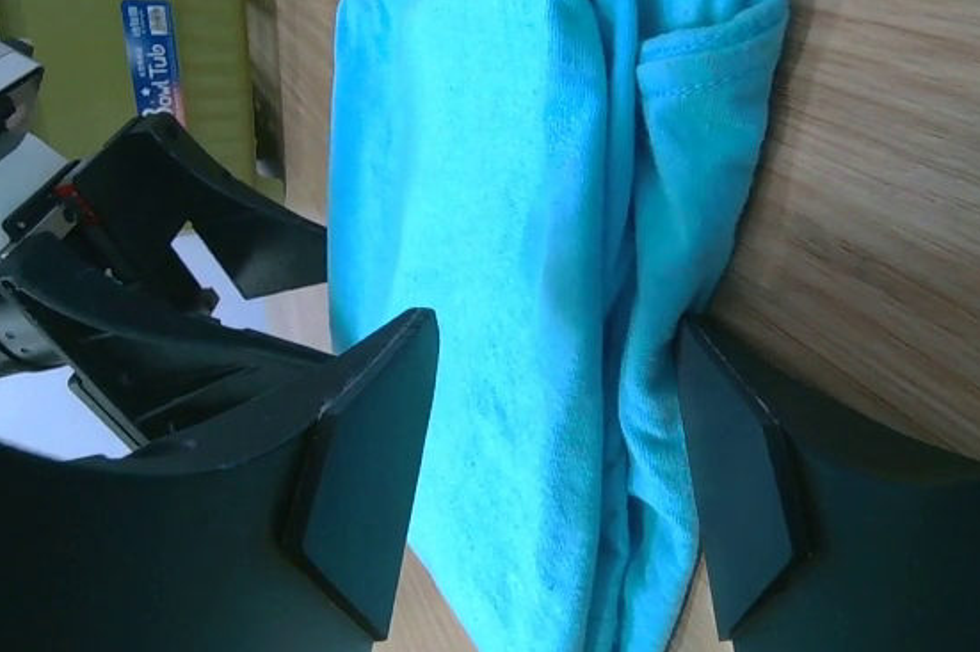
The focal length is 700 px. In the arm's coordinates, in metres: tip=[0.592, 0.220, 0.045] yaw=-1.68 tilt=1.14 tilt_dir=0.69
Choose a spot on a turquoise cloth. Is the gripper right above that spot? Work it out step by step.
Turquoise cloth: at (554, 102)
Where the gripper would land: (557, 322)
Error right in the picture ≈ 0.000 m
Error up in the picture ≈ 0.046 m
Picture right, in the arm's axes = (cos(yaw), sin(yaw)) = (cos(-1.68), sin(-1.68)) = (-0.109, -0.994)
Picture up, in the arm's axes = (-sin(yaw), cos(yaw)) = (0.994, -0.109)
Move = error right · picture right + error up · picture up = 0.000 · (-0.109, -0.994) + 0.046 · (0.994, -0.109) = (0.046, -0.005) m
Goal = tip + move = (0.592, 0.220) + (0.046, -0.005) = (0.638, 0.215) m
Length of the move = √(0.046² + (-0.005)²) = 0.046 m
Lined up (within 0.02 m)? 0.046 ≥ 0.02, so no
